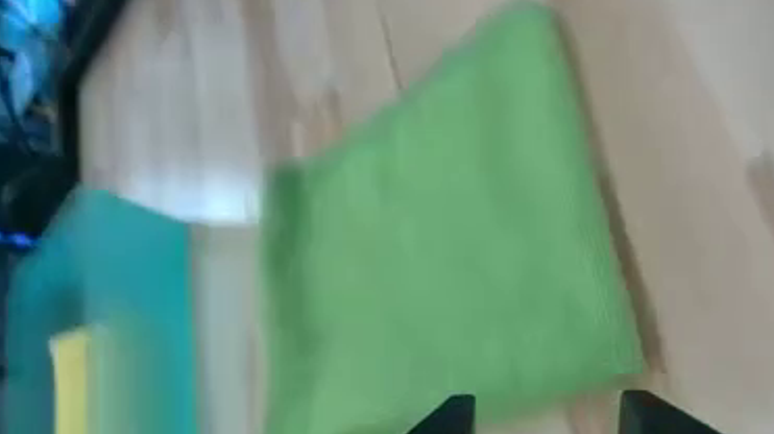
[INFO] the green towel @ (x=445, y=291) left-right relation to gripper: left
[INFO] the green towel @ (x=445, y=291) approach depth from the fingertips (millimeters): 170
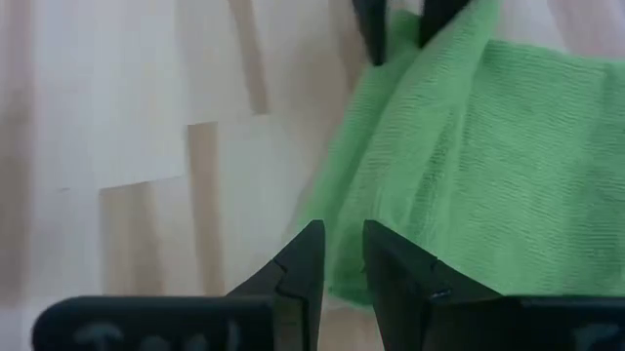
[INFO] the green towel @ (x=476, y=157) left-right relation to gripper: right
[INFO] the green towel approach depth from the fingertips (millimeters): 60
